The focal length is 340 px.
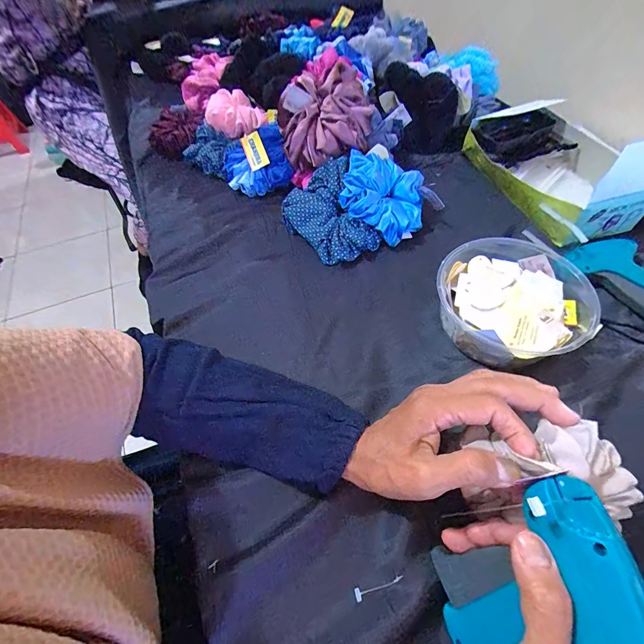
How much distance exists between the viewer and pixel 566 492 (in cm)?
18.8

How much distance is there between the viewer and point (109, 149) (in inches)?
37.85

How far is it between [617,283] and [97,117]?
1292 mm

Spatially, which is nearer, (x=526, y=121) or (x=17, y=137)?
(x=526, y=121)

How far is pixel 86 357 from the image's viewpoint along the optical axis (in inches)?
9.82

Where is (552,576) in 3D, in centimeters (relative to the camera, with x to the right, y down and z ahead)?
(11.7, 13.0, 17.1)

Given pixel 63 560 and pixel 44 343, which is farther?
pixel 44 343

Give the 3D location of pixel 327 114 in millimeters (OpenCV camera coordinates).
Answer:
(8, -289, 466)

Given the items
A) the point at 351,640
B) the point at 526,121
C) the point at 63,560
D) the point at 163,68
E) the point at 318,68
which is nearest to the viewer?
the point at 63,560

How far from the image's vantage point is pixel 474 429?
24.2cm

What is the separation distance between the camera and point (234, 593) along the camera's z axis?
250mm

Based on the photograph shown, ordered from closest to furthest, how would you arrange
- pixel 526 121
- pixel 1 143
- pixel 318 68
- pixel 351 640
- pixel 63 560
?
1. pixel 63 560
2. pixel 351 640
3. pixel 526 121
4. pixel 318 68
5. pixel 1 143

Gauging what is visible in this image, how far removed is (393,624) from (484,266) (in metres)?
0.328

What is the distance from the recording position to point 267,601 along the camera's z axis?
245mm

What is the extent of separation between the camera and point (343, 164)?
460mm

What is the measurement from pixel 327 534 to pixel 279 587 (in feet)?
0.162

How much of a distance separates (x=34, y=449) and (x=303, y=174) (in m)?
0.452

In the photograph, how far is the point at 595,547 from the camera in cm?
16.8

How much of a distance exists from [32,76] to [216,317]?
1074 millimetres

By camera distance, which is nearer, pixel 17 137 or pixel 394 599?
pixel 394 599

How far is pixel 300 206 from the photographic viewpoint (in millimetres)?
445

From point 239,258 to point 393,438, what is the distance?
0.323m

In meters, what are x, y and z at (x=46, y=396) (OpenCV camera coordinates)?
(-0.176, 0.048, 0.215)
